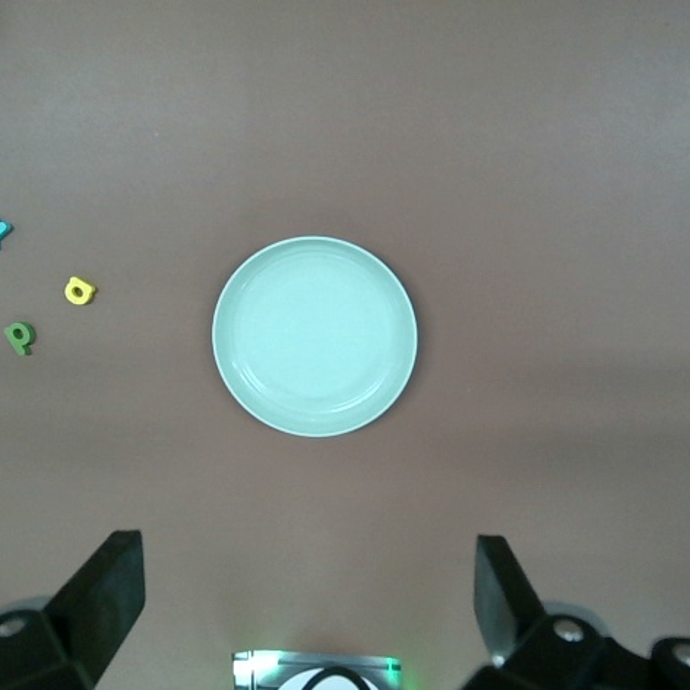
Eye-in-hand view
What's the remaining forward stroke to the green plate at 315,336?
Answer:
roughly 16.0 inches
